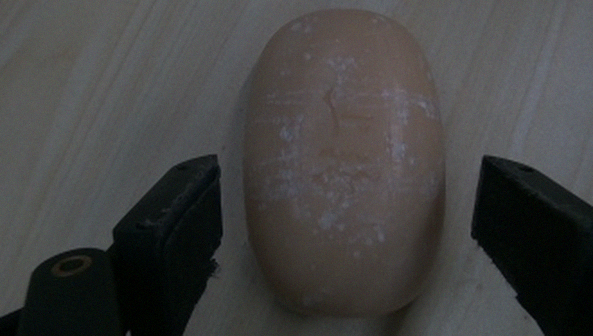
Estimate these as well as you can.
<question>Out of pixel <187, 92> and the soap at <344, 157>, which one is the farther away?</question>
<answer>pixel <187, 92></answer>
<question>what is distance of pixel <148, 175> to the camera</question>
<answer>0.133m</answer>
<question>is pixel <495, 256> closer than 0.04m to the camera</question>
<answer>no</answer>
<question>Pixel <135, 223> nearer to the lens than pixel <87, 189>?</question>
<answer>yes</answer>
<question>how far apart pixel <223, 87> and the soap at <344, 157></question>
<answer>0.057m</answer>
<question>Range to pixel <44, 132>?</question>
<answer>0.138m</answer>
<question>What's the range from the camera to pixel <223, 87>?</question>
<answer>0.137m</answer>
